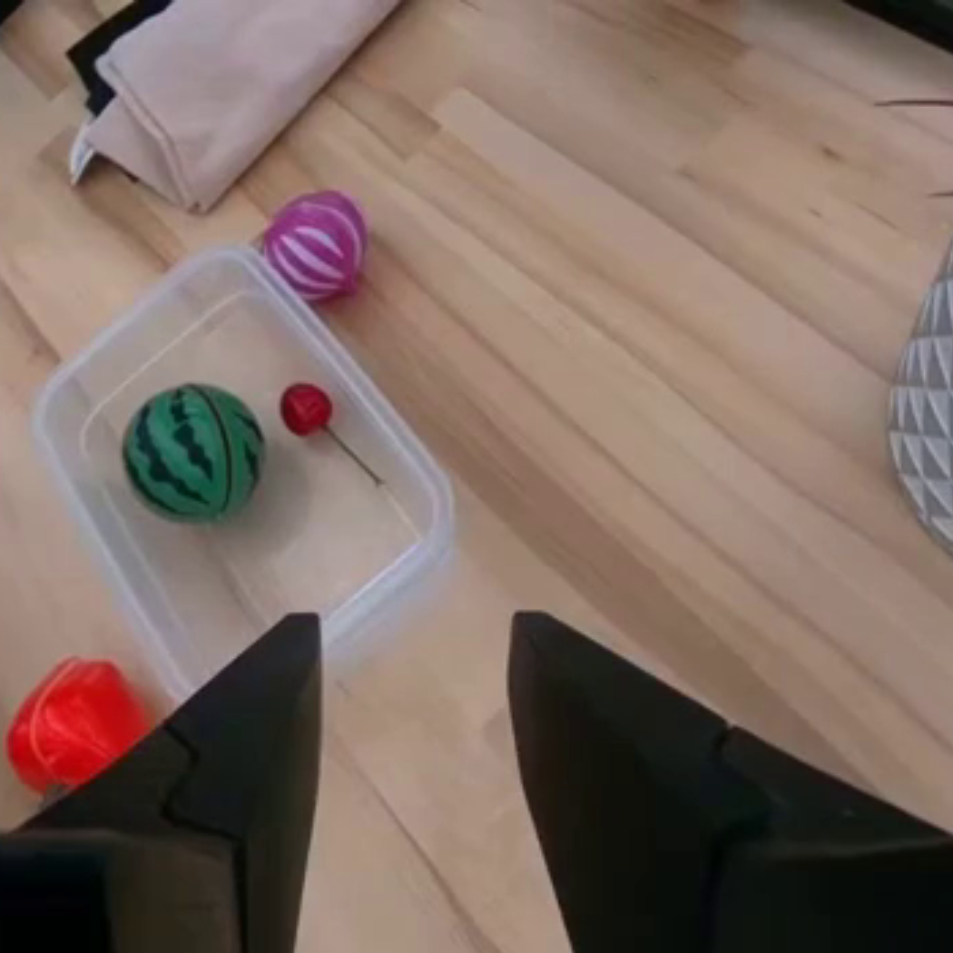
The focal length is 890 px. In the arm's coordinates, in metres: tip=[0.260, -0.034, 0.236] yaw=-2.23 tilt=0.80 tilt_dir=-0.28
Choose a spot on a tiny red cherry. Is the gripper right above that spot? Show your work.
Tiny red cherry: at (306, 407)
Where the gripper would land: (617, 777)
Gap right in the picture ≈ -0.118 m
Gap up in the picture ≈ 0.164 m
Picture right, in the arm's axes = (cos(yaw), sin(yaw)) = (cos(-2.23), sin(-2.23)) = (-0.612, -0.790)
Picture up, in the arm's axes = (-sin(yaw), cos(yaw)) = (0.790, -0.612)
Move = gap right × picture right + gap up × picture up = -0.118 × (-0.612, -0.790) + 0.164 × (0.790, -0.612) = (0.202, -0.007) m
Goal = tip + move = (0.260, -0.034) + (0.202, -0.007) = (0.462, -0.041) m
Distance to move = √(0.202² + (-0.007)²) = 0.202 m
Lined up (within 0.02 m)? 0.202 ≥ 0.02, so no
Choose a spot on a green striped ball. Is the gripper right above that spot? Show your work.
Green striped ball: at (191, 445)
Where the gripper would land: (617, 777)
Gap right in the picture ≈ -0.151 m
Gap up in the picture ≈ 0.131 m
Picture right, in the arm's axes = (cos(yaw), sin(yaw)) = (cos(-2.23), sin(-2.23)) = (-0.612, -0.790)
Picture up, in the arm's axes = (-sin(yaw), cos(yaw)) = (0.790, -0.612)
Move = gap right × picture right + gap up × picture up = -0.151 × (-0.612, -0.790) + 0.131 × (0.790, -0.612) = (0.196, 0.039) m
Goal = tip + move = (0.260, -0.034) + (0.196, 0.039) = (0.456, 0.005) m
Distance to move = √(0.196² + 0.039²) = 0.200 m
Lined up (within 0.02 m)? 0.200 ≥ 0.02, so no
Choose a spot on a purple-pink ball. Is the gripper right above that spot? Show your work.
Purple-pink ball: at (317, 235)
Where the gripper would land: (617, 777)
Gap right in the picture ≈ -0.103 m
Gap up in the picture ≈ 0.235 m
Picture right, in the arm's axes = (cos(yaw), sin(yaw)) = (cos(-2.23), sin(-2.23)) = (-0.612, -0.790)
Picture up, in the arm's axes = (-sin(yaw), cos(yaw)) = (0.790, -0.612)
Move = gap right × picture right + gap up × picture up = -0.103 × (-0.612, -0.790) + 0.235 × (0.790, -0.612) = (0.249, -0.062) m
Goal = tip + move = (0.260, -0.034) + (0.249, -0.062) = (0.509, -0.096) m
Distance to move = √(0.249² + (-0.062)²) = 0.257 m
Lined up (within 0.02 m)? 0.257 ≥ 0.02, so no
